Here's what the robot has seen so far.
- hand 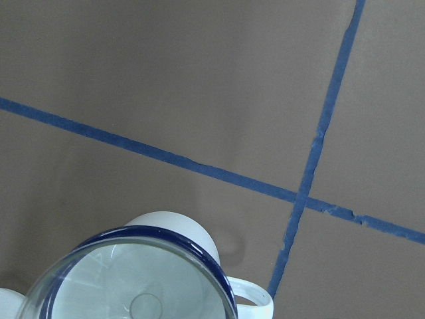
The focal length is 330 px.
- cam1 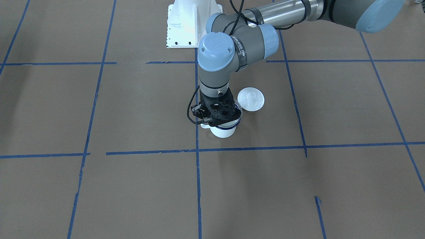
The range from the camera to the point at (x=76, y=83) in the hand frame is 27.0 cm.
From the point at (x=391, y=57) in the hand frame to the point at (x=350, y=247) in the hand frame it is 16.8 cm.
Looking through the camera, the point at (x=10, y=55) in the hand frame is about 26.9 cm away.
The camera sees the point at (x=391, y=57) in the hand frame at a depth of 27.9 cm.
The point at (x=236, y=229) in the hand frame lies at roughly 27.8 cm from the camera.
